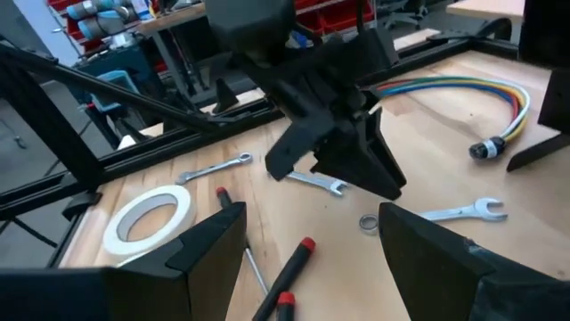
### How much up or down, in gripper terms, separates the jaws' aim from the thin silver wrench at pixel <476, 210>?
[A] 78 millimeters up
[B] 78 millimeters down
[B] 78 millimeters down

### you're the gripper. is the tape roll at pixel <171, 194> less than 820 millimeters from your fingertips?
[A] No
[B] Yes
[B] Yes

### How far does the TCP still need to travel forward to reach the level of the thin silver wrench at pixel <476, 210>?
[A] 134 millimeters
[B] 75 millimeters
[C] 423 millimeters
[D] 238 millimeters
[A] 134 millimeters

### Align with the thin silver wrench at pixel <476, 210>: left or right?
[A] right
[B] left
[A] right

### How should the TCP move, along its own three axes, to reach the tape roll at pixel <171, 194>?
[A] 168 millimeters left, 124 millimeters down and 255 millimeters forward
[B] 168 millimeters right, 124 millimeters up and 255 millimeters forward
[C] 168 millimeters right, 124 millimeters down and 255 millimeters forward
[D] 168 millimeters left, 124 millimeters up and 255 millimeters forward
[A] 168 millimeters left, 124 millimeters down and 255 millimeters forward

